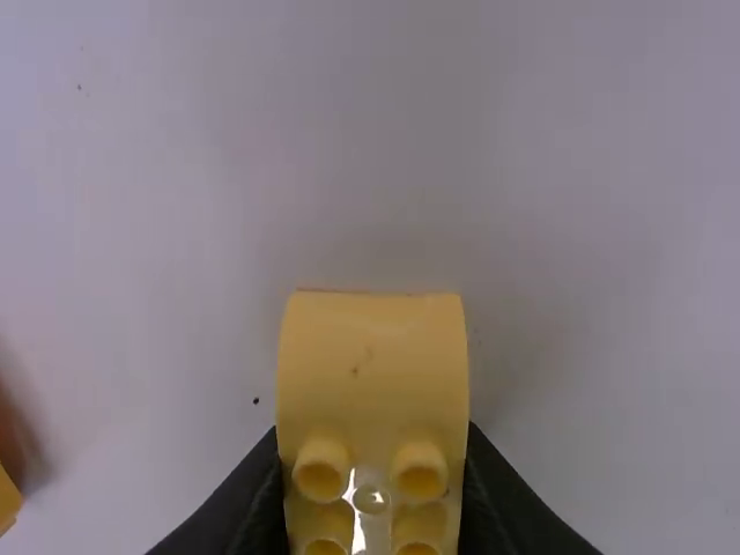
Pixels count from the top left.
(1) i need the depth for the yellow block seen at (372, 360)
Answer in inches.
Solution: 2.9
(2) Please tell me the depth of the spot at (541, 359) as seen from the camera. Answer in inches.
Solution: 3.6
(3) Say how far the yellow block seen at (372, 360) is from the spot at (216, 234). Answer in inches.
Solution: 1.5
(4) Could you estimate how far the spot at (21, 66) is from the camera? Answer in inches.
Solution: 3.0
